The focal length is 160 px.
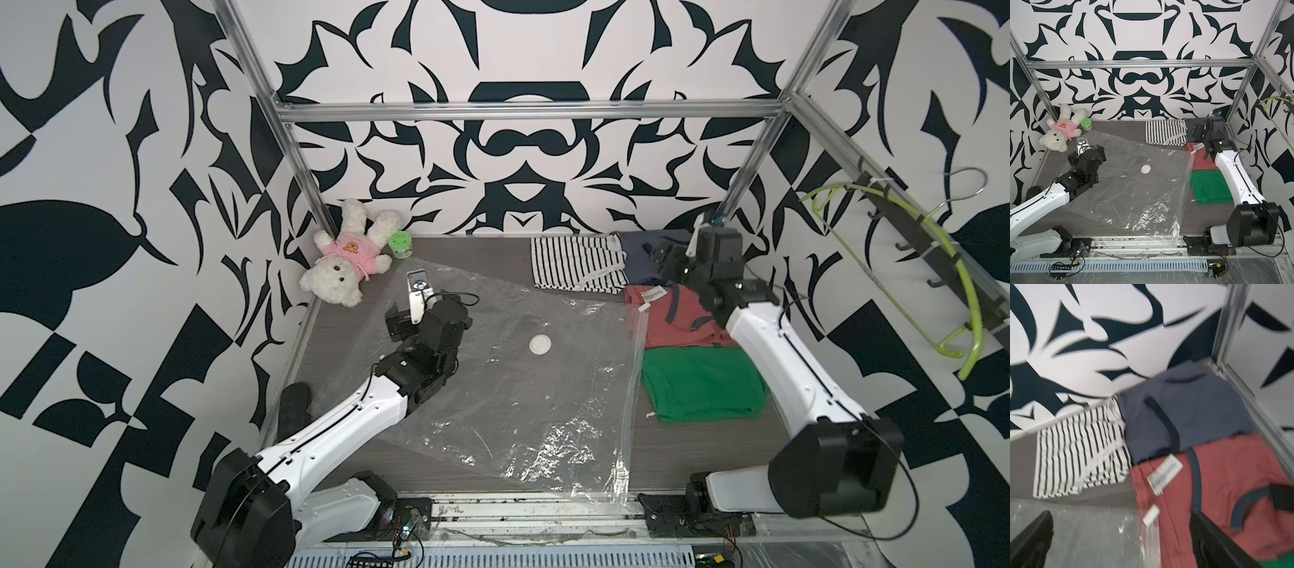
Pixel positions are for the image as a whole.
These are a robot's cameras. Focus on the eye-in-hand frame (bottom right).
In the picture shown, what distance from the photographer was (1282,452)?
36.4 cm

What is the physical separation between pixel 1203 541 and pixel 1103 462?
13.07 inches

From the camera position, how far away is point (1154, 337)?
0.394 meters

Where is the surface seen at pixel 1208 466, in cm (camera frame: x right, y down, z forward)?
(10.2, 7.1, 31.9)

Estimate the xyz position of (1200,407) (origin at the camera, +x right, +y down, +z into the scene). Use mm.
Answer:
(106, -40, 389)

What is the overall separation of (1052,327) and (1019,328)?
0.202 feet

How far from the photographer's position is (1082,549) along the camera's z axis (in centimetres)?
30.3

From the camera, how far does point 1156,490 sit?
1.018ft

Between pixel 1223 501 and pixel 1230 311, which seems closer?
pixel 1223 501

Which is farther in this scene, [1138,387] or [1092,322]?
[1138,387]

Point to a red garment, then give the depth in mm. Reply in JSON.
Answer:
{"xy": [1225, 492], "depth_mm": 303}

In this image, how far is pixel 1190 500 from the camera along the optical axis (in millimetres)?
304

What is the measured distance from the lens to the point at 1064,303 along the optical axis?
278 millimetres

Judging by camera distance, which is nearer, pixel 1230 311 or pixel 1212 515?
pixel 1212 515

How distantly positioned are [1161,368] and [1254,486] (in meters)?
0.337

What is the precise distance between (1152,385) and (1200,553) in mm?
399

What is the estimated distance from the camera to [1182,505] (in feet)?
0.996

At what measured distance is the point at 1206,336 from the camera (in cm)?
44.7
